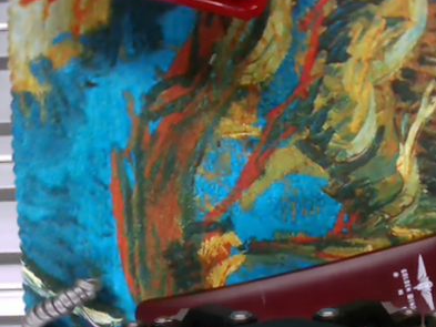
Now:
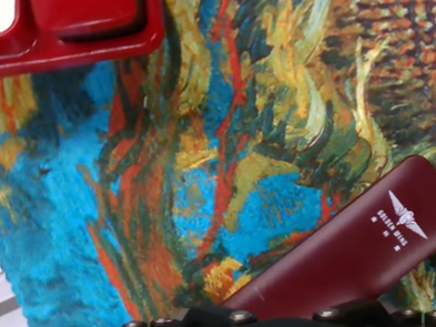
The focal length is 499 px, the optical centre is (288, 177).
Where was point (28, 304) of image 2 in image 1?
[24, 201]
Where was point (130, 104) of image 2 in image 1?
[197, 55]
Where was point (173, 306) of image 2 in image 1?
[162, 256]
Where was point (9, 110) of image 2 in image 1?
[79, 13]
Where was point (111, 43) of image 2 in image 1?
out of view
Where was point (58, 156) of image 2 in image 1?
[109, 75]
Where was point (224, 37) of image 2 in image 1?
[311, 29]
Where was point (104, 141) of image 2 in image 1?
[159, 79]
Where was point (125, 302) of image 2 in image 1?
[119, 235]
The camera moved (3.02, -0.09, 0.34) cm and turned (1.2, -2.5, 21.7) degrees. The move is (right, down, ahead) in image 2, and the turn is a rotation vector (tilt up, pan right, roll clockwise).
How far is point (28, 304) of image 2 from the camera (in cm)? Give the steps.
Same point in image 1: (24, 201)
Lens distortion: small
Corrected for the turn = (24, 201) rotated by (-1.2, 2.5, -21.7) degrees = (79, 301)
Disparity in x = 79 - 28 = 51 px
Pixels from centre = 79 - 288 = -209 px
Depth = (focal length · move right - pixels from centre · move ahead) / disparity = (499 · 3.02 - (-209) · 0.34) / 51 = (1506.98 - (-71.06)) / 51 = 1578.04 / 51 = 30.9 cm
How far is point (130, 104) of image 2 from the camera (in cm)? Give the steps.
Same point in image 1: (197, 55)
Lens distortion: small
Corrected for the turn = (197, 55) rotated by (-1.2, 2.5, -21.7) degrees = (183, 104)
Disparity in x = 183 - 130 = 53 px
Pixels from centre = 183 - 288 = -105 px
Depth = (focal length · move right - pixels from centre · move ahead) / disparity = (499 · 3.02 - (-105) · 0.34) / 53 = (1506.98 - (-35.7)) / 53 = 1542.68 / 53 = 29.1 cm
